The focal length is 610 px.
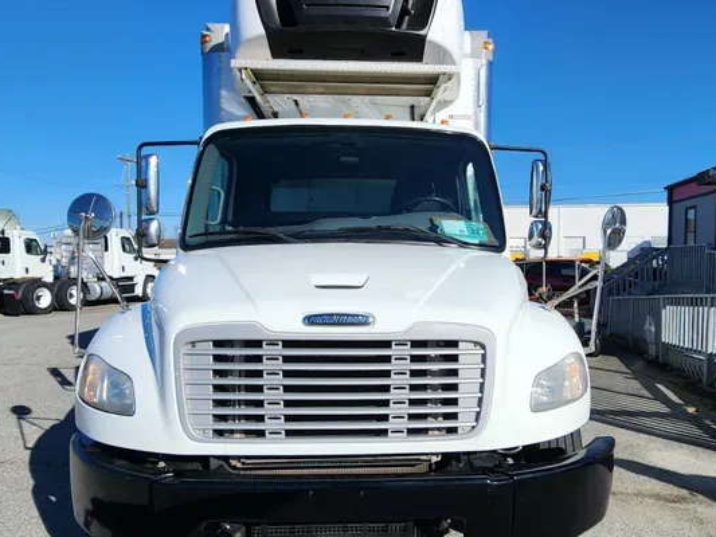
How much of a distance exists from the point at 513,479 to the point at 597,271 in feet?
6.30

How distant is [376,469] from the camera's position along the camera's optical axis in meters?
2.54

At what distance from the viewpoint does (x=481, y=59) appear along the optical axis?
5082 millimetres

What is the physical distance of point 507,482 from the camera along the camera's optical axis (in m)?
2.37

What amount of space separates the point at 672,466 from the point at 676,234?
1702 cm

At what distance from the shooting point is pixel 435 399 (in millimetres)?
2523

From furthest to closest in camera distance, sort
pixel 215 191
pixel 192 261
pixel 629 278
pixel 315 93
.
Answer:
pixel 629 278, pixel 315 93, pixel 215 191, pixel 192 261

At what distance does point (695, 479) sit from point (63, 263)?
75.6 feet

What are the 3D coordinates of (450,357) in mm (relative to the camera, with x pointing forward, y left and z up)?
(2541, -387, -373)

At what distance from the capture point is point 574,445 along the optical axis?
2.81m

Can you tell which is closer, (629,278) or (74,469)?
(74,469)

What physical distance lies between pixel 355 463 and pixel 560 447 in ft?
3.11

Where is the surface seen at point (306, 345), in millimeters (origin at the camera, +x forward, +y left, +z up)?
(2505, 205, -313)

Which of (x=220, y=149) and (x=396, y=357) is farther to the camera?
(x=220, y=149)

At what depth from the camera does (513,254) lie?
5461mm

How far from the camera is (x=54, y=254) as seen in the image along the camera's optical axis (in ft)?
77.4

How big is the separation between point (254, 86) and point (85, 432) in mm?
2757

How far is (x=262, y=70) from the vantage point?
14.3ft

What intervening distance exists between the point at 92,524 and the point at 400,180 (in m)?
2.58

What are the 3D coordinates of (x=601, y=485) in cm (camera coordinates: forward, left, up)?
(258, -105, -94)

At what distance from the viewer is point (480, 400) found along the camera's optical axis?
2508mm

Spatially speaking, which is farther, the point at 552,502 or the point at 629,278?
the point at 629,278

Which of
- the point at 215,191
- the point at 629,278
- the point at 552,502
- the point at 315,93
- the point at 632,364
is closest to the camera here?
the point at 552,502
